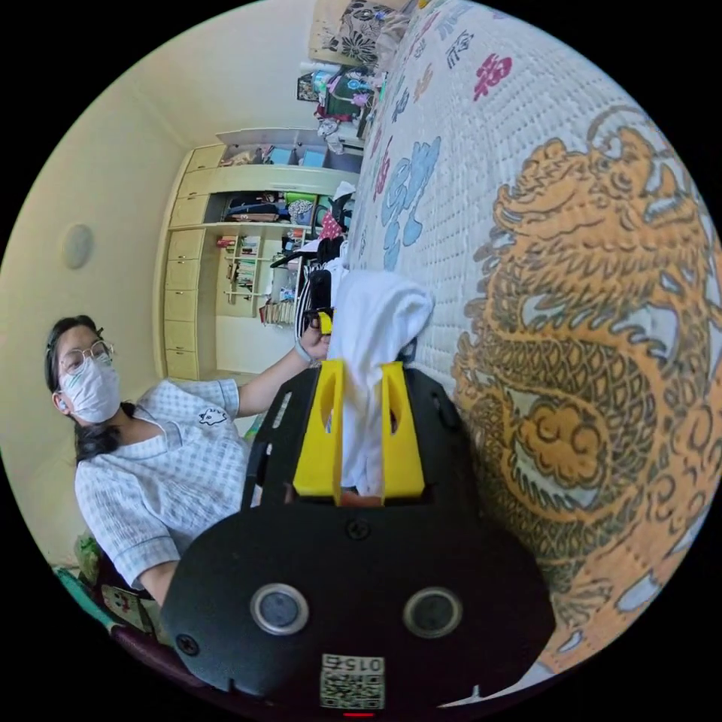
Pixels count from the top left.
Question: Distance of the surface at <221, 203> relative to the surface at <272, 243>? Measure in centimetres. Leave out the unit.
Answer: 97.8

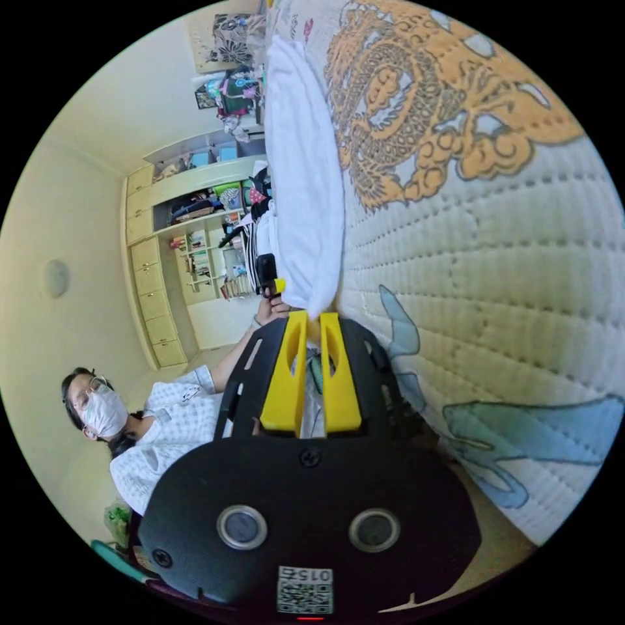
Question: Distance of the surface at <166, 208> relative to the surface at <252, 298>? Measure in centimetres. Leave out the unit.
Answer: 217.8

